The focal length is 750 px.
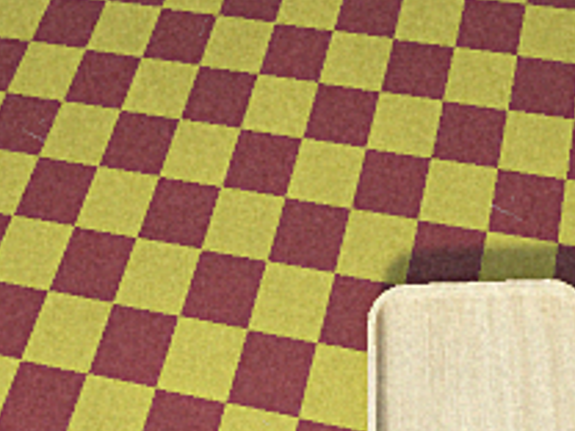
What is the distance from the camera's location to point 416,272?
405 mm

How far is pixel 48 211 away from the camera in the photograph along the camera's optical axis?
1.532ft

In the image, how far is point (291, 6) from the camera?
48.8 cm

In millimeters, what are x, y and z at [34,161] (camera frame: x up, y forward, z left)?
(33, 482, 149)

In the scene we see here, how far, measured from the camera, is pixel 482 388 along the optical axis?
14.63 inches

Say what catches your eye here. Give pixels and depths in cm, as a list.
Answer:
- tray [490, 399]: 36.9 cm

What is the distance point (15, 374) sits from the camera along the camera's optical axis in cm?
43.3

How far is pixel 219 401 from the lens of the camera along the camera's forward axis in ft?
1.320

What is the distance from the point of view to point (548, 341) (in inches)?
14.66

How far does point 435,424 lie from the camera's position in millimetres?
371
